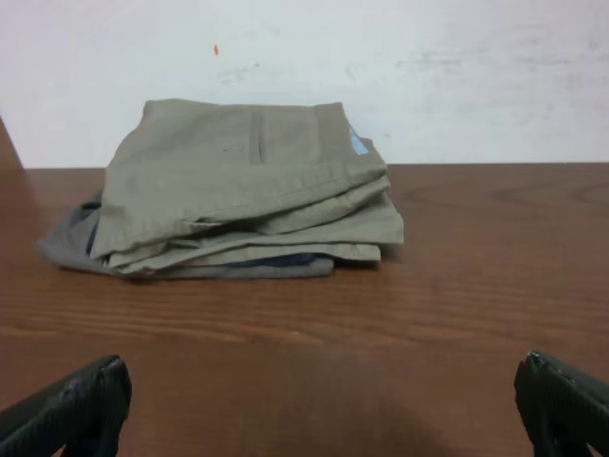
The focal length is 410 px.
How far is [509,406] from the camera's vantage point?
0.263 metres

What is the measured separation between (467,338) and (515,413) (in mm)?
67

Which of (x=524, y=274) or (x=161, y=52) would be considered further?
(x=161, y=52)

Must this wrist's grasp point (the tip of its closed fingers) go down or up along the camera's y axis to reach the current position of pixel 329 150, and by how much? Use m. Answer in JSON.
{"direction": "up", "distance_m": 0.116}

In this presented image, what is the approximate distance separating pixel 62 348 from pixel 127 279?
0.295ft

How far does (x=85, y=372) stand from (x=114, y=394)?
1.2cm

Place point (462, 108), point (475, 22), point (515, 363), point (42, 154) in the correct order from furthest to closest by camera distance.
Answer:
point (42, 154)
point (462, 108)
point (475, 22)
point (515, 363)

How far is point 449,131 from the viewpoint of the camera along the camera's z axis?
56.9cm

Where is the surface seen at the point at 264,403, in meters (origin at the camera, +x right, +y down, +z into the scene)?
(-0.027, 0.119, 0.281)

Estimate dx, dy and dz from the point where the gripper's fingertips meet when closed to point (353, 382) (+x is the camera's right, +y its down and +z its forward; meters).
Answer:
(0.031, 0.075, 0.194)

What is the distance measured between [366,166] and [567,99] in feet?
1.122

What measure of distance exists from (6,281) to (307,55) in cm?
42.8

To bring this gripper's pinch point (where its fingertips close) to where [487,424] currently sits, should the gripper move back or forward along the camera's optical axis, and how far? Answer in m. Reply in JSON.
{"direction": "forward", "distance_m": 0.159}

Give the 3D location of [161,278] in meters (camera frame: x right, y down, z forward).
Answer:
(-0.140, 0.049, 0.411)

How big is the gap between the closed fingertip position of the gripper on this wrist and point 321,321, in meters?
0.253

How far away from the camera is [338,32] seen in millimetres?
519

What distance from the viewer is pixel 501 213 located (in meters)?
0.469

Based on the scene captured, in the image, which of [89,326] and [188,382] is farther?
[89,326]

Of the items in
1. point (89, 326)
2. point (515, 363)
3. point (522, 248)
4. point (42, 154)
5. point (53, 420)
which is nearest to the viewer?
point (53, 420)

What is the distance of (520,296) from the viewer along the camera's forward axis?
0.351m

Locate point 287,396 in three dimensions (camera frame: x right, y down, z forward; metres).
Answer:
(-0.011, 0.116, 0.284)

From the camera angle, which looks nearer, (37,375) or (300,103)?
(37,375)

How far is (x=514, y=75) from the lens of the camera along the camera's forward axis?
51.7 centimetres

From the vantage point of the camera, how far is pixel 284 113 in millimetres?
489

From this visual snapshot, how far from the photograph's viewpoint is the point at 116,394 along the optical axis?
0.300ft

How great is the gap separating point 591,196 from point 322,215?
0.356m

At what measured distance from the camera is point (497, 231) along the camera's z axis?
0.439 meters
